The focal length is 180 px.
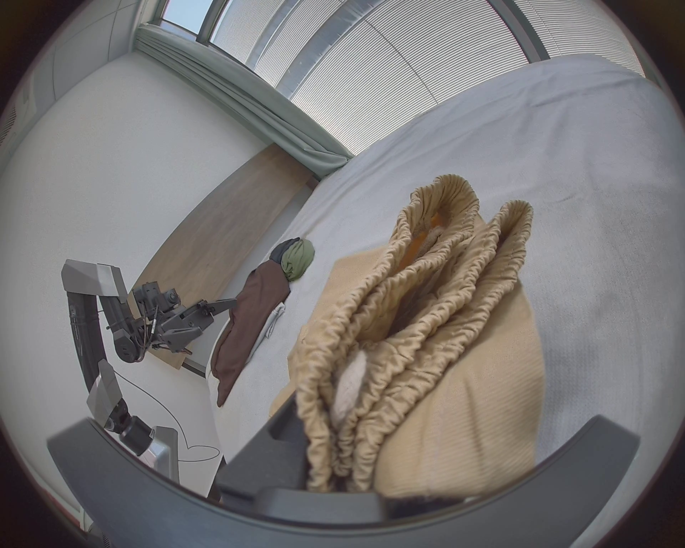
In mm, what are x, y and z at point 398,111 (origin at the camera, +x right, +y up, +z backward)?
(331, 950, -837)

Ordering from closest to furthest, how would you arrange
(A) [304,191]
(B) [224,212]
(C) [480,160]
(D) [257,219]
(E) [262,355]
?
(C) [480,160] < (E) [262,355] < (B) [224,212] < (D) [257,219] < (A) [304,191]

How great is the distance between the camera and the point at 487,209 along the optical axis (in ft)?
0.541

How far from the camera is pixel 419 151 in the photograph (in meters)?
0.395

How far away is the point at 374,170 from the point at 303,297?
0.465 m

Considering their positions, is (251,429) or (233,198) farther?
(233,198)

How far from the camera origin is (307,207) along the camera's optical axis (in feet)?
3.175

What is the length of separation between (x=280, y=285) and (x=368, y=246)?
274mm

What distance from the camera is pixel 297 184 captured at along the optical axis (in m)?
1.207

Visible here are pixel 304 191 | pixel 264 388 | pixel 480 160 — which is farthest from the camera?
pixel 304 191

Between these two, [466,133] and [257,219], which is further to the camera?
[257,219]

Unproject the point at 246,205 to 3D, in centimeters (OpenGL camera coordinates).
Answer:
(-55.7, 40.3, -97.4)

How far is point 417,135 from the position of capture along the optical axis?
50.5 centimetres

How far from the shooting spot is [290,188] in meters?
1.176

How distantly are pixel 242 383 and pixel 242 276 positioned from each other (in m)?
0.692

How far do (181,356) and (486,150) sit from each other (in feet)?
4.013

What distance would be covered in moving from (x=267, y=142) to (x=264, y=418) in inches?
60.94

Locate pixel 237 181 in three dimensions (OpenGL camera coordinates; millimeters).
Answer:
(-630, 564, -954)

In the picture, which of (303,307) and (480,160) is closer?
(480,160)

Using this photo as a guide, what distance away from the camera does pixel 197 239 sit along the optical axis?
2.584ft

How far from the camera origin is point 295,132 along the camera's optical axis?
100.7cm

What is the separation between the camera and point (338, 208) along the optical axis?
55.0cm

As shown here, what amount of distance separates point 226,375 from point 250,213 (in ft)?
2.888
